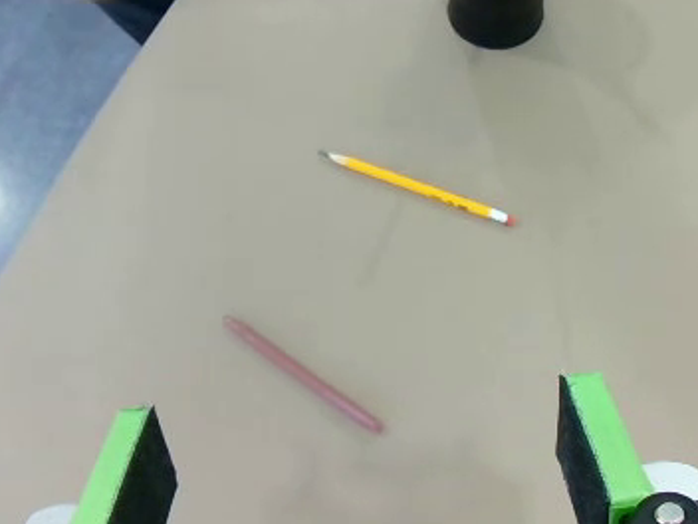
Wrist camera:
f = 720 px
What's the straight distance from the surface at x=34, y=334 over to the surface at x=609, y=276?
18.0 inches
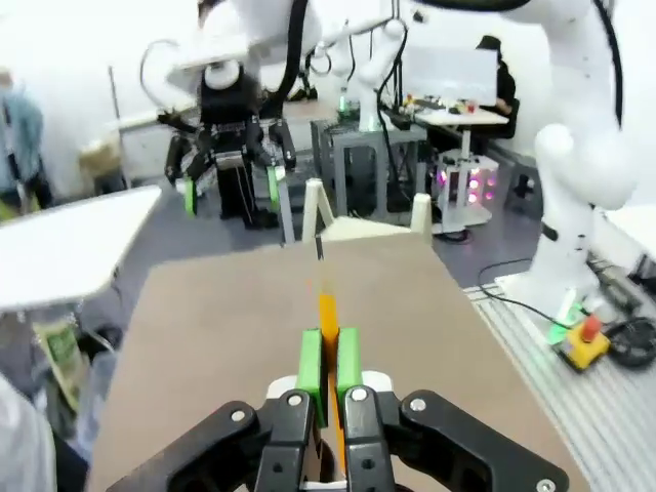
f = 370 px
What's the straight distance from the surface at x=123, y=297 over to the surface at x=56, y=30?
129.3 inches
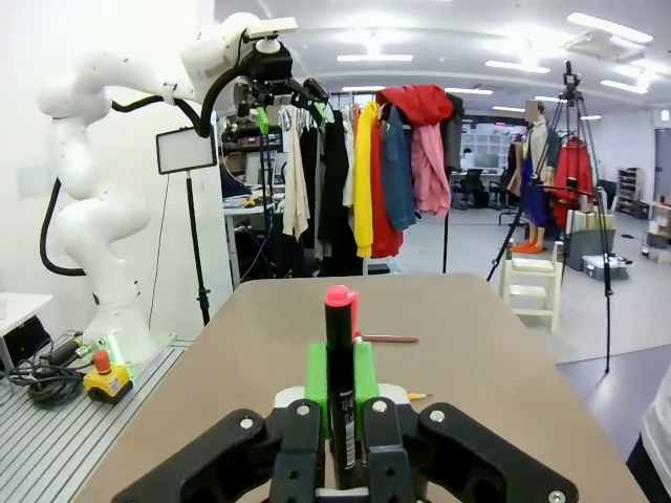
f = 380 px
What's the straight distance from the surface at x=414, y=131 over to the surface at x=571, y=83?
43.0 inches
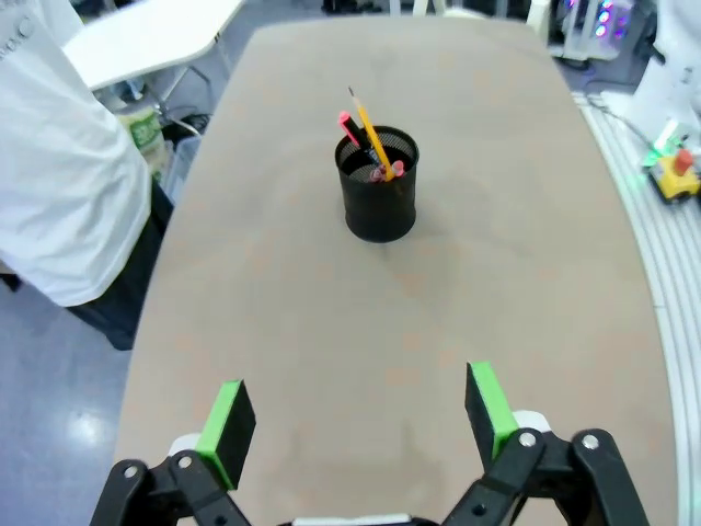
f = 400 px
What's the straight distance from the surface at x=242, y=41 over to the surface at x=242, y=422?
123.5 inches
